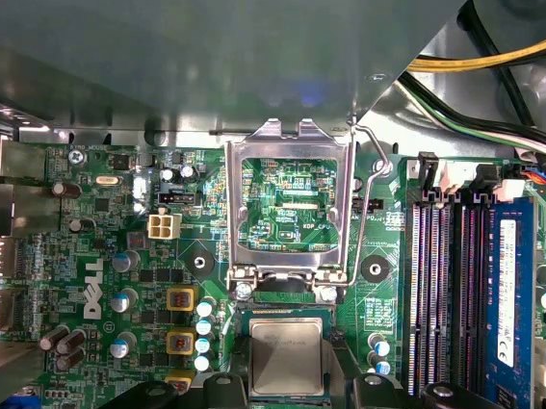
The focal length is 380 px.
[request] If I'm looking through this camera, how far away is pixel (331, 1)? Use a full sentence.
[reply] The distance from the camera to pixel (331, 1) is 6.4 centimetres.
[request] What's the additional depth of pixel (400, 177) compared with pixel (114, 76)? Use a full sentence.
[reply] The difference in camera distance, pixel (400, 177) minus pixel (114, 76), is 6.1 centimetres.
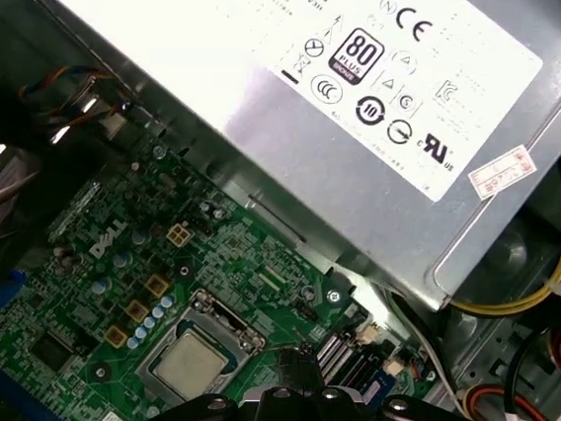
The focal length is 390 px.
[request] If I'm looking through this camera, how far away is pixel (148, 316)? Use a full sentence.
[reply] The distance from the camera to pixel (148, 316) is 22.0 centimetres.
